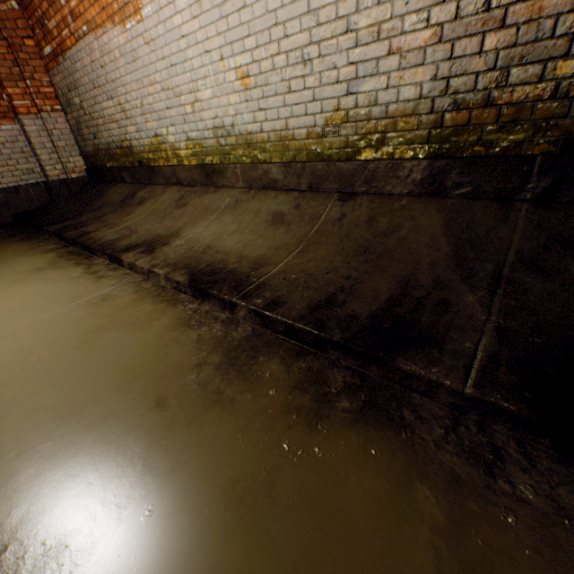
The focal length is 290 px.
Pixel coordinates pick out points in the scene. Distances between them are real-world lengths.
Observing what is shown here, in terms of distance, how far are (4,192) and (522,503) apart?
759 centimetres

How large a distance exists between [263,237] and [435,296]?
1.44 metres

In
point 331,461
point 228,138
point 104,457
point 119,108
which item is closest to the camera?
point 331,461

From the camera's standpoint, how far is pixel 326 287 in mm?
1723

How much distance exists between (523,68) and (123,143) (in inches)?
198

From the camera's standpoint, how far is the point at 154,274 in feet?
7.66

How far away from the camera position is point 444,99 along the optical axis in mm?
1858

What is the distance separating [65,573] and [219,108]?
138 inches

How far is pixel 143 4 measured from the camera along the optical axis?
10.0 ft

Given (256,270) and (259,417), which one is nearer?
(259,417)

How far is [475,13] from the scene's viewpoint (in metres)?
1.61

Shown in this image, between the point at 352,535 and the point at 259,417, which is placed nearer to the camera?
the point at 352,535

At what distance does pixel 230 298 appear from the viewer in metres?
1.78

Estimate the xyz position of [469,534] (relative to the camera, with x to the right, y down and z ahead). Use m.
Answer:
(0.49, 0.67, 0.77)

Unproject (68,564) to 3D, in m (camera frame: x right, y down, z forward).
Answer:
(-0.61, 0.78, 0.80)

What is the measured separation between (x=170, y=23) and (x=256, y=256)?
2742 millimetres

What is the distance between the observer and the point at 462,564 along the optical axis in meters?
0.72

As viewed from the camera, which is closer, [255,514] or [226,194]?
[255,514]

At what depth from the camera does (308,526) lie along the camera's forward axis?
823 millimetres

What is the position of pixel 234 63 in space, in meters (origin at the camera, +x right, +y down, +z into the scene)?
(-0.49, -2.10, 2.69)

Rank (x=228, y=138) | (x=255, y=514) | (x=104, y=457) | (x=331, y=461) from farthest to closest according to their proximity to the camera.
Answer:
(x=228, y=138) > (x=104, y=457) > (x=331, y=461) > (x=255, y=514)

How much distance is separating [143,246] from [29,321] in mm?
1100

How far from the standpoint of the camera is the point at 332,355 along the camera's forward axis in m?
1.40
